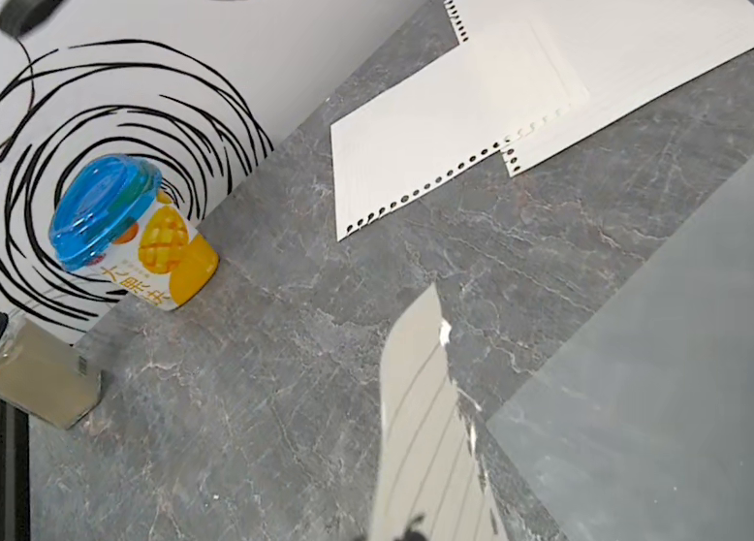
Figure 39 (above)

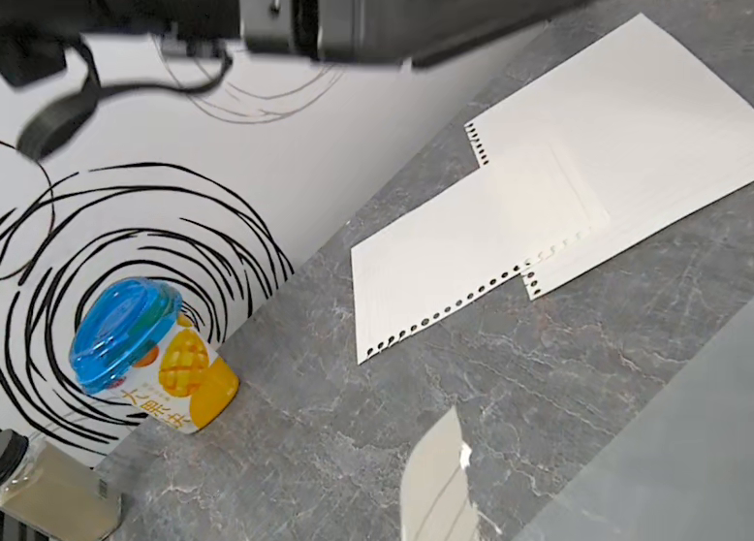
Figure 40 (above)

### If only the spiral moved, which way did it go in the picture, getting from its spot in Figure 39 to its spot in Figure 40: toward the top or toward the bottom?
toward the bottom

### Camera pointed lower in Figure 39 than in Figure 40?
yes

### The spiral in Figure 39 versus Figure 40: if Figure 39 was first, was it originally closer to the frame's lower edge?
no

